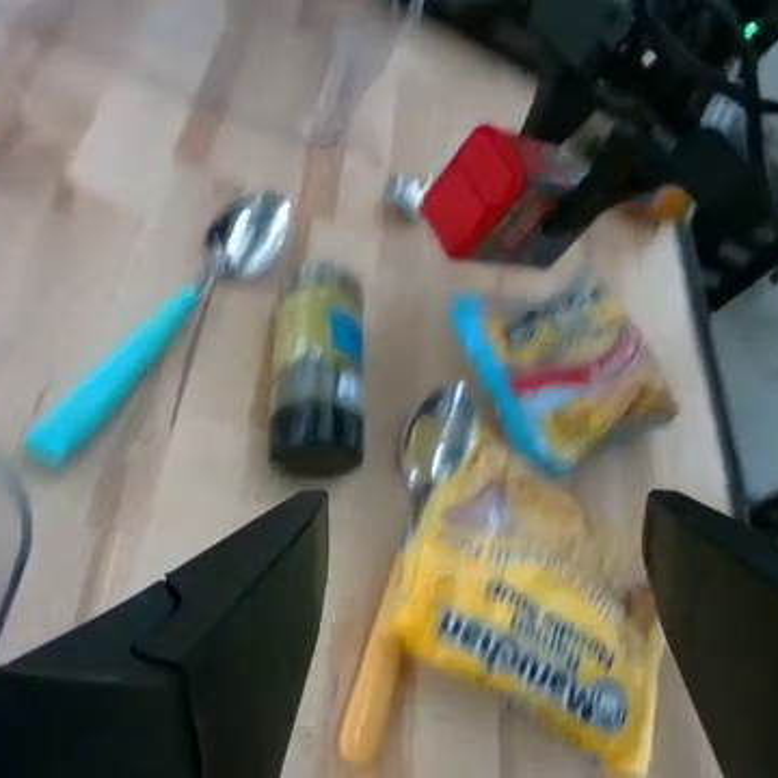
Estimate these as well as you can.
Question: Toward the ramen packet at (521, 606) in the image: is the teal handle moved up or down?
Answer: down

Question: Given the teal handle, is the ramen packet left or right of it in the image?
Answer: right

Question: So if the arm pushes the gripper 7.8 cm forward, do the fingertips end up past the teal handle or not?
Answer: no

